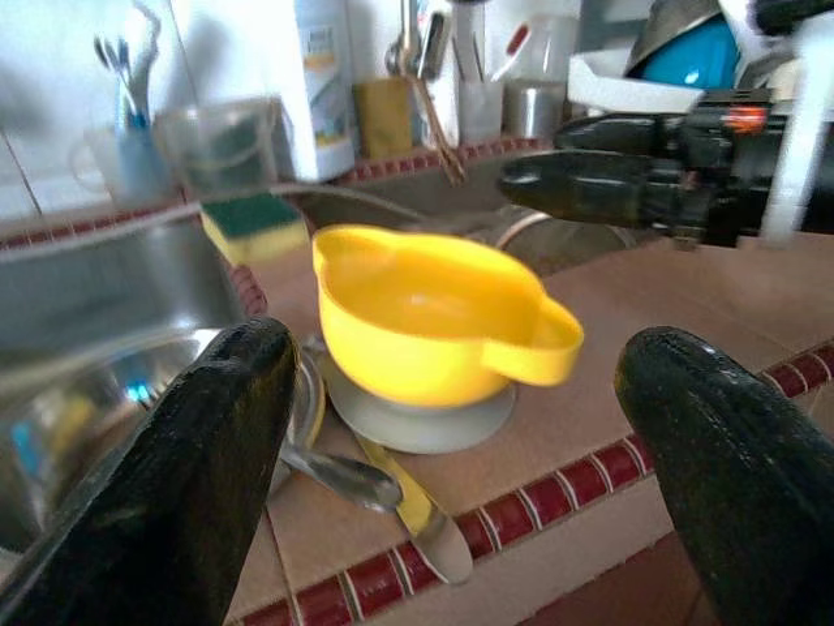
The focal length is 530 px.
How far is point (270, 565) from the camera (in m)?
0.196
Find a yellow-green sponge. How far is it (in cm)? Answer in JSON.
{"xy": [253, 228], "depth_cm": 43.1}
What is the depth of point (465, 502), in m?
0.215
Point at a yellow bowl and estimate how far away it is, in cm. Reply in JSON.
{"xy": [435, 320], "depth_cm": 27.9}
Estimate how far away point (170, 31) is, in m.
0.545
